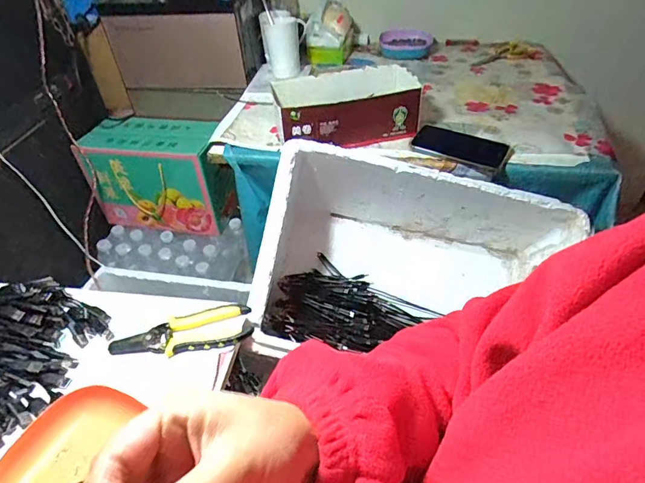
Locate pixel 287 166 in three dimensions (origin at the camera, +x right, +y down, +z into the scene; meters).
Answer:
(-0.055, -0.115, 0.678)

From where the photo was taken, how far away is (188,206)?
107.7 cm

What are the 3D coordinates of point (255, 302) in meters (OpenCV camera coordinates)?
(-0.091, 0.083, 0.601)

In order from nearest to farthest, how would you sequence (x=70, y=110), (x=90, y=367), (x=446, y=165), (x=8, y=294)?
1. (x=90, y=367)
2. (x=8, y=294)
3. (x=446, y=165)
4. (x=70, y=110)

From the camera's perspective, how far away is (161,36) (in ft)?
2.990

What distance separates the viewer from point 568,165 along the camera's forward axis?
2.540 feet

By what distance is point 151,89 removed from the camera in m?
1.035

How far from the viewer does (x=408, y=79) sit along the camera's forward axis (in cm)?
80.4

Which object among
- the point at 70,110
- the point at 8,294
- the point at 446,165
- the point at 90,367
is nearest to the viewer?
the point at 90,367

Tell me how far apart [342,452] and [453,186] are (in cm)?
55.2

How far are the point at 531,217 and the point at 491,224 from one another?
70 mm

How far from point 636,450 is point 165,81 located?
1.054 metres

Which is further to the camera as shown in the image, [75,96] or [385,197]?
[75,96]

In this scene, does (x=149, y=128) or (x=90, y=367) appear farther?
(x=149, y=128)

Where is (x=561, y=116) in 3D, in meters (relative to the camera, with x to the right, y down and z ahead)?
(0.468, -0.244, 0.861)

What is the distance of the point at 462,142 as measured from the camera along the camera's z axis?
2.530 ft

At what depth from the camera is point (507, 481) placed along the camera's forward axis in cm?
22.3

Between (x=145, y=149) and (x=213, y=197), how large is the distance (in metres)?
0.184

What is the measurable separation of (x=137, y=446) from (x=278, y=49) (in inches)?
37.63

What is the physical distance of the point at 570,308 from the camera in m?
0.233

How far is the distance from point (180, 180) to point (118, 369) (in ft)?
1.963

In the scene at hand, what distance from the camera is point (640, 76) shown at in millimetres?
931

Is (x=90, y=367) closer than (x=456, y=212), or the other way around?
(x=90, y=367)
